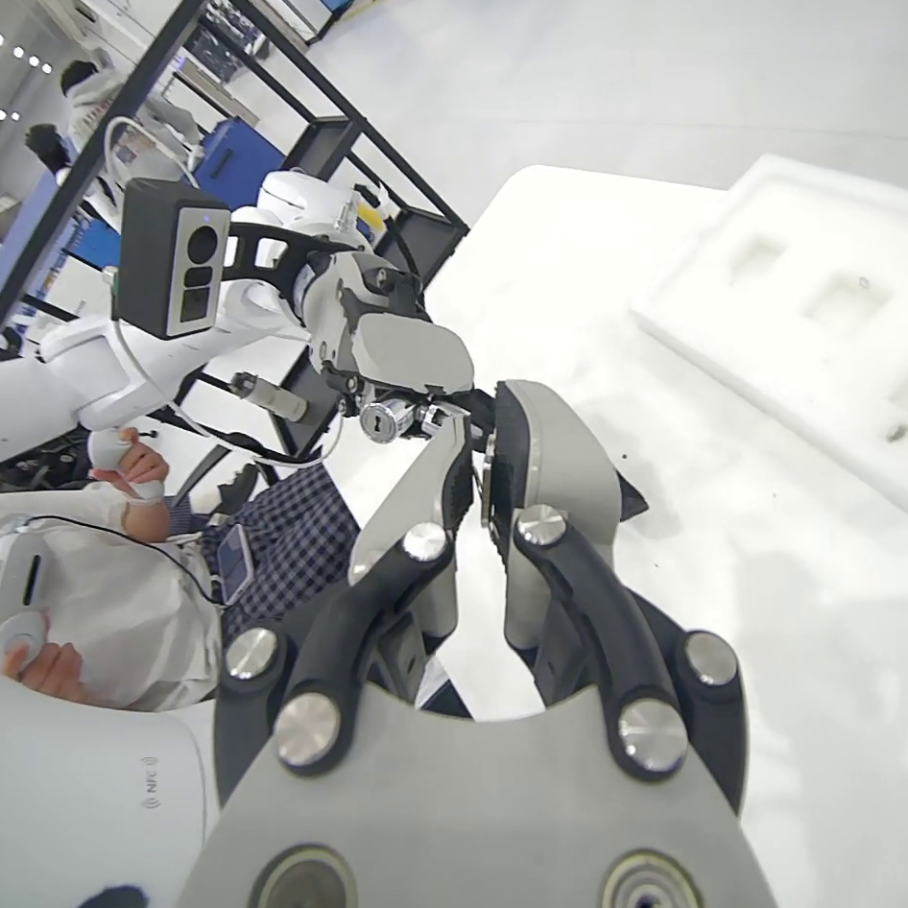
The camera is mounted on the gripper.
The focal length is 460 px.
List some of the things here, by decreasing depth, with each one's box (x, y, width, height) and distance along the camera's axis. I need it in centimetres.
1. blue storage bin: [194, 119, 90, 90], 170.2 cm
2. smartphone: [216, 524, 38, 83], 84.8 cm

